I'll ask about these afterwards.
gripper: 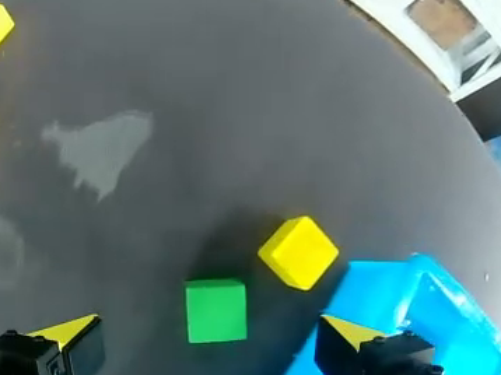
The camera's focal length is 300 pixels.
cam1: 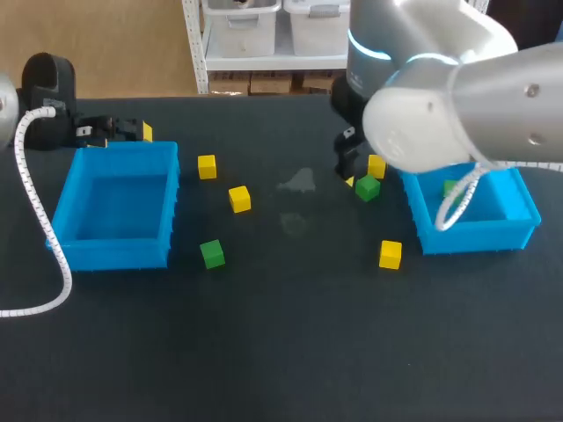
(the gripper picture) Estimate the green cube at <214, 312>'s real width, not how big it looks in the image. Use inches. Around 1.2 inches, I'd say.
